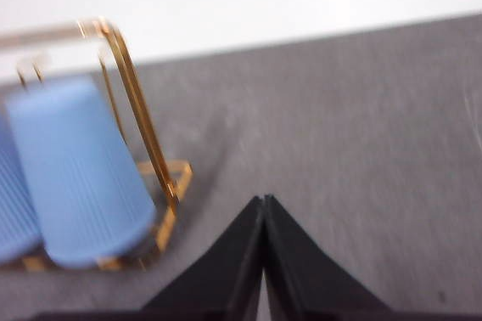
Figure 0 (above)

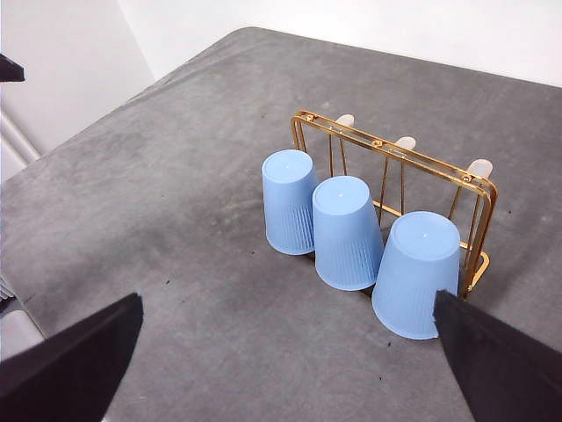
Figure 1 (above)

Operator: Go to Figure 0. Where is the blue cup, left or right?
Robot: left
